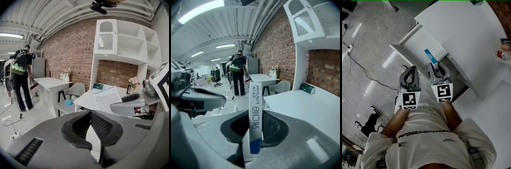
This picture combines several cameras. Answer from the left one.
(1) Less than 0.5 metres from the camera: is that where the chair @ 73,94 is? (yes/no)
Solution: No
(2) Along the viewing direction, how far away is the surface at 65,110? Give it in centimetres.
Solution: About 69.1 centimetres
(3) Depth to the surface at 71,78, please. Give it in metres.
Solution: About 1.244 metres
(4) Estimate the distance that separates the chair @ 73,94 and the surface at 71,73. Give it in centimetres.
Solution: About 52.0 centimetres
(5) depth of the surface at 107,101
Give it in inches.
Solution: About 5.8 inches
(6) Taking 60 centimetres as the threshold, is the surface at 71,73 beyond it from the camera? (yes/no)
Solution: Yes
